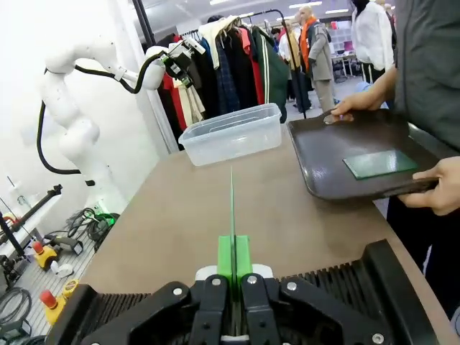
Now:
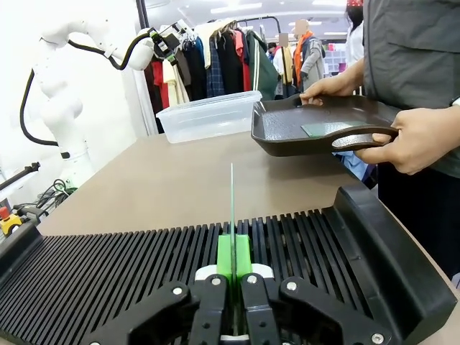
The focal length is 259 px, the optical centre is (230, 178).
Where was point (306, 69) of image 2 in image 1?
[314, 55]
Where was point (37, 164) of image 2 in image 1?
[59, 186]
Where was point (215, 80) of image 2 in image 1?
[226, 81]
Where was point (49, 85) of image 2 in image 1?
[64, 116]
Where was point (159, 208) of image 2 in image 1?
[203, 256]
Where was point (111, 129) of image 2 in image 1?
[126, 139]
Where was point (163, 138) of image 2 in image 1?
[185, 158]
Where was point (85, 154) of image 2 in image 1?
[109, 179]
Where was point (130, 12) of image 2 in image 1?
[130, 19]
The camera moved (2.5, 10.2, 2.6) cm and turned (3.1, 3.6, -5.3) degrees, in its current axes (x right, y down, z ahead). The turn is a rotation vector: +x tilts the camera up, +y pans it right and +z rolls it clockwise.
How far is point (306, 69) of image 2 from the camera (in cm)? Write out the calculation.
In image 1: (314, 55)
Lens distortion: too large to triangulate
Depth by eye ~ 296.5 cm
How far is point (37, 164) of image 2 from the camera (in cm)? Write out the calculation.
In image 1: (59, 186)
Lens distortion: too large to triangulate
Depth by eye ~ 116.0 cm
